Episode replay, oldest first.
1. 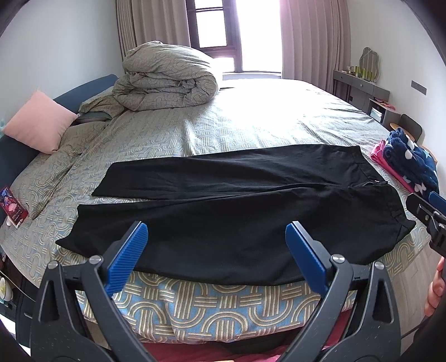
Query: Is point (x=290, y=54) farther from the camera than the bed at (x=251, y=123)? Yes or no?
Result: Yes
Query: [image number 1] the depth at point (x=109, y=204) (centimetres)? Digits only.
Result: 32.0
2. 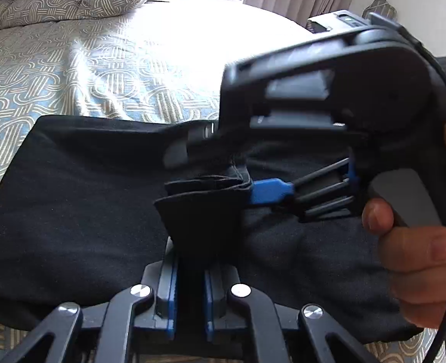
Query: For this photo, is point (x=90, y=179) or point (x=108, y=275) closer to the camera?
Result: point (x=108, y=275)
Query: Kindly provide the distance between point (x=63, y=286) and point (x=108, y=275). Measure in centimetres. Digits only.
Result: 2.9
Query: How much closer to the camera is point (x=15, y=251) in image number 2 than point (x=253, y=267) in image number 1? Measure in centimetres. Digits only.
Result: 11.3
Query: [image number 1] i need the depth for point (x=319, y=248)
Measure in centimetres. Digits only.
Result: 8.1
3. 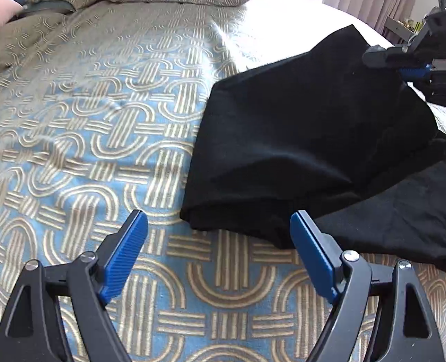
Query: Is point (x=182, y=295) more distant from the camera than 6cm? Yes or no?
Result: Yes
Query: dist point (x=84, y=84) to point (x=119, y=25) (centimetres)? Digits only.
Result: 26.1
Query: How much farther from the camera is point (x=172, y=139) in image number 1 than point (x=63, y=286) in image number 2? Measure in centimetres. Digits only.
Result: 42.9
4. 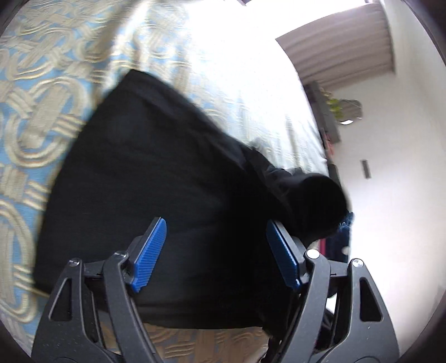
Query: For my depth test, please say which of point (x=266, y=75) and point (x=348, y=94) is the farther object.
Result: point (x=348, y=94)
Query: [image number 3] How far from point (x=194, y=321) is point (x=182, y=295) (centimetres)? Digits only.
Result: 2.1
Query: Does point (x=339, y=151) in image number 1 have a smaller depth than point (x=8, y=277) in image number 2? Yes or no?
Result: No
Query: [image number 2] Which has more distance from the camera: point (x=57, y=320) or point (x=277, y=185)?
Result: point (x=277, y=185)
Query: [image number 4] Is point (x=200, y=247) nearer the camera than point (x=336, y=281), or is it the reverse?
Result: point (x=336, y=281)
